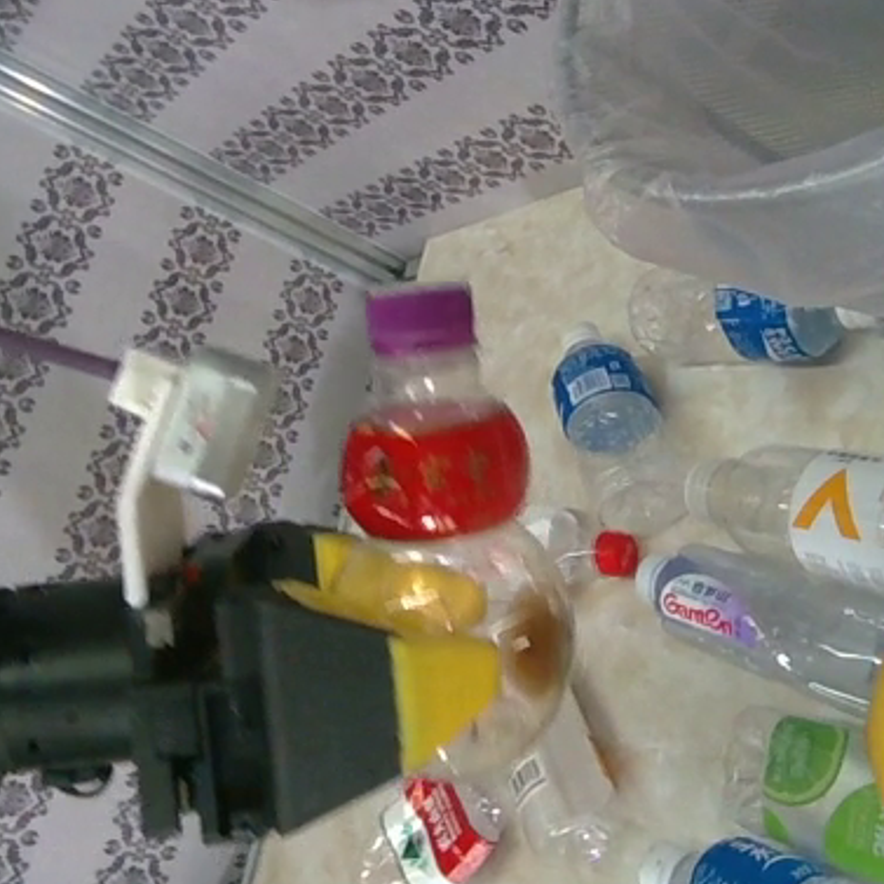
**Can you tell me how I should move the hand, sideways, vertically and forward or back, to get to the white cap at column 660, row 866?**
12 cm to the right, 36 cm down and 23 cm forward in the gripper frame.

